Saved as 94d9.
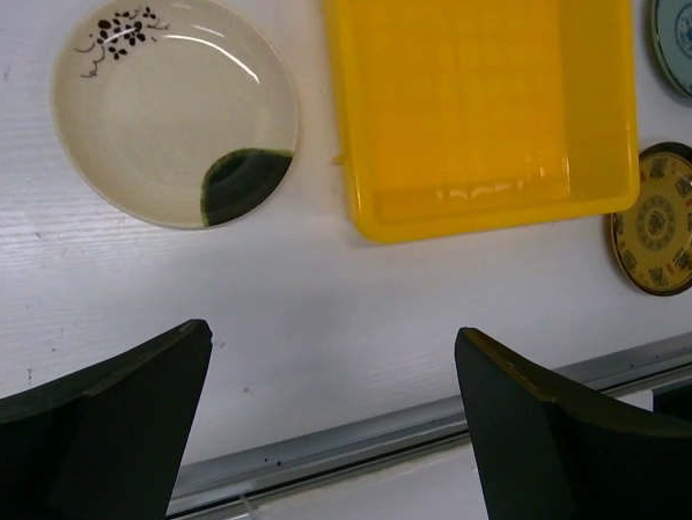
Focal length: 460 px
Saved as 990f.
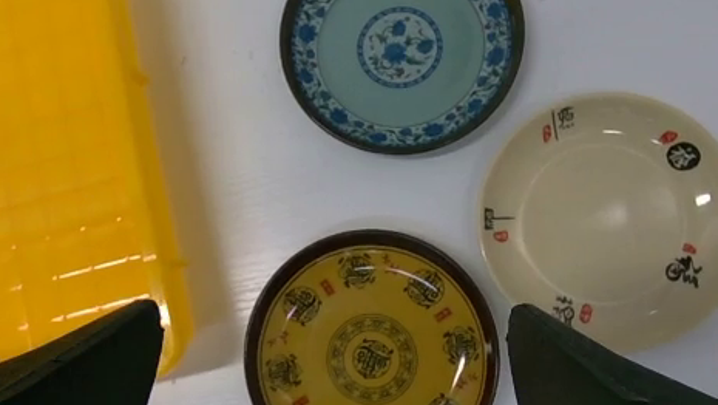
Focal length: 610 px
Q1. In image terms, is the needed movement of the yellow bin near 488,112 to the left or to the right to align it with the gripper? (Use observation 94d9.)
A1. Left.

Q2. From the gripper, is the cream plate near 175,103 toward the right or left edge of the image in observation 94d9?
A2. Left.

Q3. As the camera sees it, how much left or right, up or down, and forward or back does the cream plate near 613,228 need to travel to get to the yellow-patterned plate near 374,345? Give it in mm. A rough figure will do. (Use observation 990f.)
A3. 144 mm left, 72 mm down, 7 mm forward.

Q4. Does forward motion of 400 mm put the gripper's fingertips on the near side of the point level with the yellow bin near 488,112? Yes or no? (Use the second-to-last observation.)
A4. No.

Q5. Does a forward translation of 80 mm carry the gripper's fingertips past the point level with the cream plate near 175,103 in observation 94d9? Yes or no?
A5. No.

